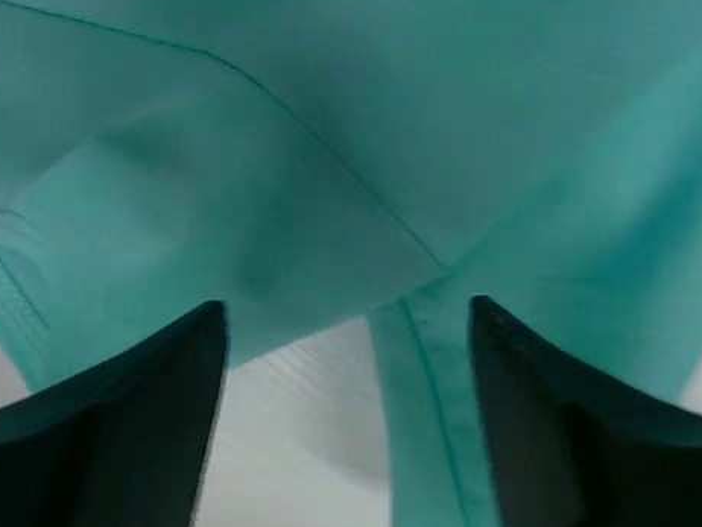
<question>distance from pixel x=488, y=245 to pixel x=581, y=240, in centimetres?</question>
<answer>2.4 cm</answer>
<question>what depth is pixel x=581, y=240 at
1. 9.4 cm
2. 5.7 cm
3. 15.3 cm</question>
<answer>3. 15.3 cm</answer>
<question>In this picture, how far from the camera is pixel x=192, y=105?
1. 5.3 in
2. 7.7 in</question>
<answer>1. 5.3 in</answer>
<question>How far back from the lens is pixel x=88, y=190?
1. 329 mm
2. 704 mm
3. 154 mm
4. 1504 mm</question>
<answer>3. 154 mm</answer>
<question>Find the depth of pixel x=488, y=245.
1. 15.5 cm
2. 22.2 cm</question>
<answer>1. 15.5 cm</answer>
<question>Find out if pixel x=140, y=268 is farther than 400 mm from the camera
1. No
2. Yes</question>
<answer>1. No</answer>
